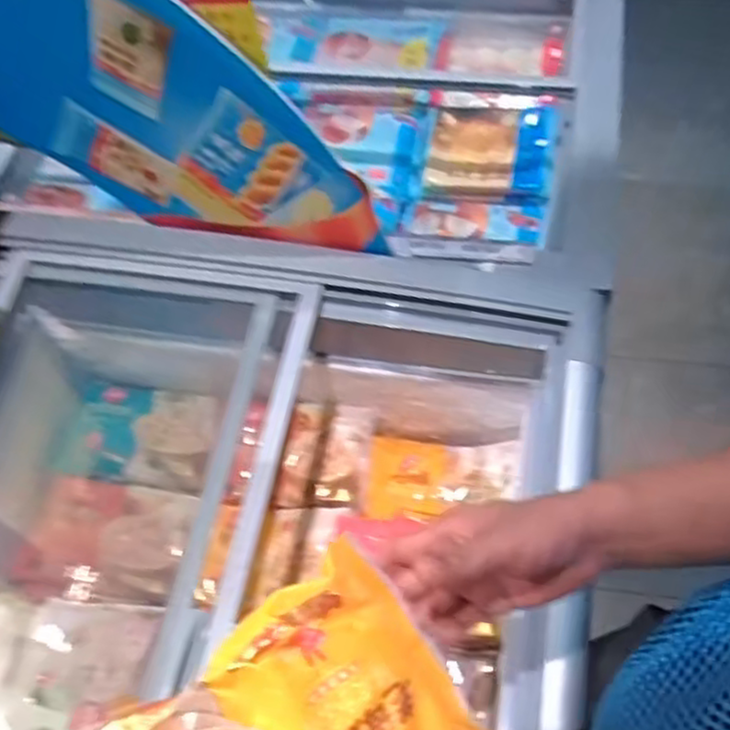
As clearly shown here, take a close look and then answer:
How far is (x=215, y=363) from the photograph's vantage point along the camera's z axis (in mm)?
997

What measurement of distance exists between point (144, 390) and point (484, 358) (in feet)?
1.647

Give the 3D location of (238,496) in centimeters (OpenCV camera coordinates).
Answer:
(-17.2, 18.3, 98.7)

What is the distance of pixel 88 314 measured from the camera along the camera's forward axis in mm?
978

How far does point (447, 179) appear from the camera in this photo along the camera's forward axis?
1.252 metres

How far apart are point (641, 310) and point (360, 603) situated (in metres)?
1.691

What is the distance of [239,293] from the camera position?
0.880 m

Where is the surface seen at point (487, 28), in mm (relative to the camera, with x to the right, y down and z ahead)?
(237, -616, 1432)

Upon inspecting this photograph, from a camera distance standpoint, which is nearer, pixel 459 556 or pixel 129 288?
pixel 459 556

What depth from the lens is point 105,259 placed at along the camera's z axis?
2.989ft

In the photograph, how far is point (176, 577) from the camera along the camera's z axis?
0.916 meters

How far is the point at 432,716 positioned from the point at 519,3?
1364mm

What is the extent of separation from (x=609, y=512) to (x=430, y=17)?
124.9cm

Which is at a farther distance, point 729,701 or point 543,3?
point 543,3

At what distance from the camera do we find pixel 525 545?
406 mm

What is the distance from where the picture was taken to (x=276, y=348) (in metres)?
0.984

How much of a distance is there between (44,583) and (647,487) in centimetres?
80.0

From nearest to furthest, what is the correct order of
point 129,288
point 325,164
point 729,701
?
point 729,701
point 325,164
point 129,288

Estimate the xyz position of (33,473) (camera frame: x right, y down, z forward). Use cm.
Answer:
(-44.1, 15.1, 99.8)

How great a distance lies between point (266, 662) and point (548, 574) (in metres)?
0.181

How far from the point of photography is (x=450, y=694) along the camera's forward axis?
403mm

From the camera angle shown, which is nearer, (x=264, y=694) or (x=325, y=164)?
(x=264, y=694)

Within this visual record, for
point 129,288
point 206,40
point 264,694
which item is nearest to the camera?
point 264,694
